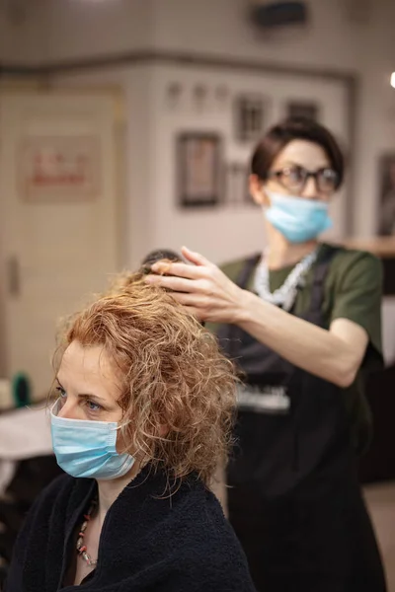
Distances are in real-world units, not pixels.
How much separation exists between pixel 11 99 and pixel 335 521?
12.0 feet

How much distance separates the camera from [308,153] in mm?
1782

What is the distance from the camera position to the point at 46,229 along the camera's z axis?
15.4ft

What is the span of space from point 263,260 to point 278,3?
3320 mm

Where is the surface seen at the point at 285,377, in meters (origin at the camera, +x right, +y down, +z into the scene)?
(0.22, 0.20, 1.78)

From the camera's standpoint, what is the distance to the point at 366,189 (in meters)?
5.82

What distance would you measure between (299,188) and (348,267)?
0.80ft

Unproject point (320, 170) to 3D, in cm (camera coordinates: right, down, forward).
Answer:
(30, -31, 179)

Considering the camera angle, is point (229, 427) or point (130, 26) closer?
point (229, 427)

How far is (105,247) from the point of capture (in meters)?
4.69

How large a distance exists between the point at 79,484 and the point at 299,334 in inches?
20.4

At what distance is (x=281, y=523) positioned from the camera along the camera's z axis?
1.79m

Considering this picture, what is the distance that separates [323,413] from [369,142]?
173 inches

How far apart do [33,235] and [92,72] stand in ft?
3.63

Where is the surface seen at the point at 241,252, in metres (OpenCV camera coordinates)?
(0.30, -0.30, 5.02)

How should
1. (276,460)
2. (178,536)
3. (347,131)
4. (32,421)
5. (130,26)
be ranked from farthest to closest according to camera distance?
1. (347,131)
2. (130,26)
3. (32,421)
4. (276,460)
5. (178,536)

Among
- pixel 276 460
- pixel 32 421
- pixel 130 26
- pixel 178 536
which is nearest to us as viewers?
pixel 178 536

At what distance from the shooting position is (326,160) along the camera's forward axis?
1799mm

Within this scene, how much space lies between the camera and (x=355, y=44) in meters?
5.56

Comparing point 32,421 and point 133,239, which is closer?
point 32,421

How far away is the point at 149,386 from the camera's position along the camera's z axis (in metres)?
1.16

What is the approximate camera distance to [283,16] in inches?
185
